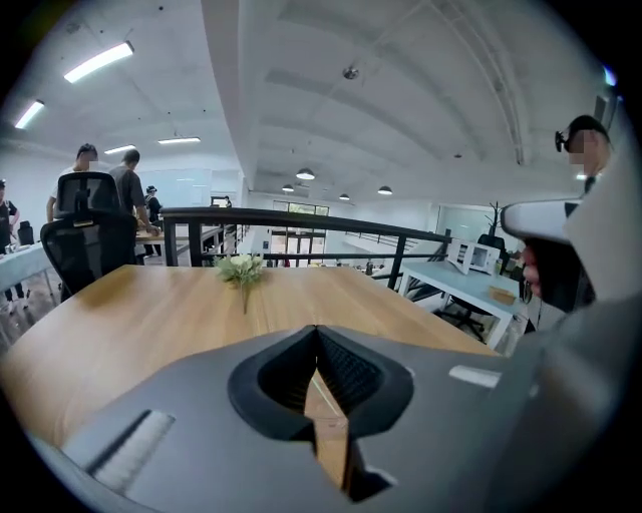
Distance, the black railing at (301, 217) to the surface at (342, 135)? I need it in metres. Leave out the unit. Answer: 4.72
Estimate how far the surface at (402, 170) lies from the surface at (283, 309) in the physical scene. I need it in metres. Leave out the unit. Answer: 7.54
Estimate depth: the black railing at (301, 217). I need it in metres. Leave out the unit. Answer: 0.80
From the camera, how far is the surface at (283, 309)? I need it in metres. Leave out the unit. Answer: 0.40
